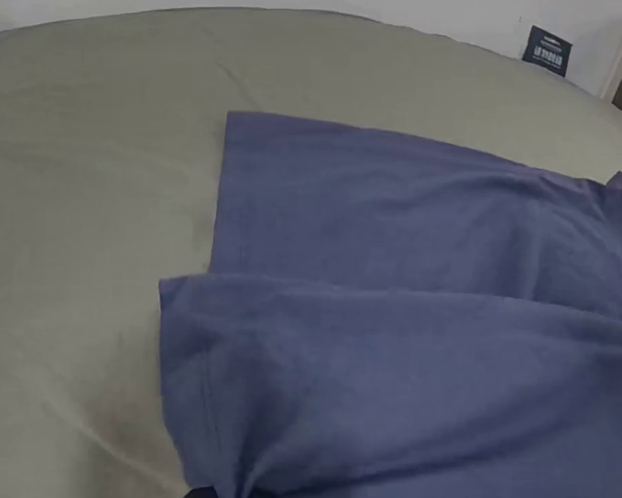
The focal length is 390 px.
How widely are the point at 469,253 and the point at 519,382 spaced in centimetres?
9.1

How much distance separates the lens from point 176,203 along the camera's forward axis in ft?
0.811

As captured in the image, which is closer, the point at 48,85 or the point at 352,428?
the point at 352,428

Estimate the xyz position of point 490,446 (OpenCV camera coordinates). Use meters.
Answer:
(0.092, 0.089, 0.163)

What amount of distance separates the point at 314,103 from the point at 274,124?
3.57 inches

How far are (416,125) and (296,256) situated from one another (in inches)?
10.08

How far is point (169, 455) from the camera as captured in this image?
139mm

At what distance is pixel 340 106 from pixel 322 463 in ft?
1.149

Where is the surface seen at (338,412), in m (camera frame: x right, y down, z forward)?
(0.013, 0.068, 0.155)

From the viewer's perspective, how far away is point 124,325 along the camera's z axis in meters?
0.178

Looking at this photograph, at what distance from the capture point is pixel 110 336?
0.565ft

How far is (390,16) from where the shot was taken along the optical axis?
92.9 centimetres

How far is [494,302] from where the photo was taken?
0.703 feet

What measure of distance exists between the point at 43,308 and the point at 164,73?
1.121ft

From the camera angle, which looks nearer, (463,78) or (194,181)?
(194,181)

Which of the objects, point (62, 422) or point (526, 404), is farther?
point (526, 404)

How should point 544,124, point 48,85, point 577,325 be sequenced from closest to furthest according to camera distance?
1. point 577,325
2. point 48,85
3. point 544,124

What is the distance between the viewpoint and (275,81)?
16.77 inches

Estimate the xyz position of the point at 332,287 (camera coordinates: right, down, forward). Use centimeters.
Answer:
(1.2, 2.0, 20.5)

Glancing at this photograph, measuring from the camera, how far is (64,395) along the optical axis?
146 mm

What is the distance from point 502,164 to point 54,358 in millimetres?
380

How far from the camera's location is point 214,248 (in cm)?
22.2

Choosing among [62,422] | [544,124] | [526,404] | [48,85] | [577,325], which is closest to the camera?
[62,422]
